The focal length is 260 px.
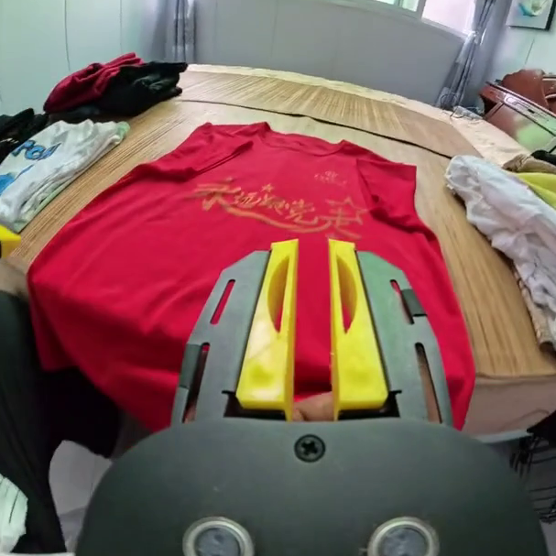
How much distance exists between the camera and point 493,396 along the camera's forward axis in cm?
25.0

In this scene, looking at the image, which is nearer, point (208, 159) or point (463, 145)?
point (208, 159)

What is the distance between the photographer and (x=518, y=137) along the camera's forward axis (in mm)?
870

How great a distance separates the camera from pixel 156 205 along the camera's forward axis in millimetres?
398

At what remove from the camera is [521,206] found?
0.299m

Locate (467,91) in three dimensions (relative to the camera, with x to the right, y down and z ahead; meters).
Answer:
(1.555, -1.570, 1.384)

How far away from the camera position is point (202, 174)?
0.469 meters

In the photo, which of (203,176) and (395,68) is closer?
(203,176)

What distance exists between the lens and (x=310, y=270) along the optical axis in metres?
0.330

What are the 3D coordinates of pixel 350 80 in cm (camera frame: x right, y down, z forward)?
(56.5, -167.9, 170.6)

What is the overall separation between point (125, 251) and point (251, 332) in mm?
328

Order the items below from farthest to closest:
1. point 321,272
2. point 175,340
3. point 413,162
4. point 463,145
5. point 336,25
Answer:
point 336,25 > point 463,145 > point 413,162 > point 321,272 > point 175,340

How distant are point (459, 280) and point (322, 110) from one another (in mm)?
788

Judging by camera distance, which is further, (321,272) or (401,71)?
(401,71)

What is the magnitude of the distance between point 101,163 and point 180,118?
0.305m

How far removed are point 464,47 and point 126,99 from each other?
2.364 m

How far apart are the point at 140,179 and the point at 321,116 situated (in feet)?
2.026

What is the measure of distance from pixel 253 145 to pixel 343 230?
0.340 meters

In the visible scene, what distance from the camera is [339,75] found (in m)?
1.701

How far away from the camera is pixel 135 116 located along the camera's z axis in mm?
688

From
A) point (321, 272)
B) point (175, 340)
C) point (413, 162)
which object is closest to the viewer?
point (175, 340)

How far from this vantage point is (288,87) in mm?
1011

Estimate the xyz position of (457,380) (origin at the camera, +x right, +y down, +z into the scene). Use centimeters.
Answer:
(19.5, 12.1, 22.8)
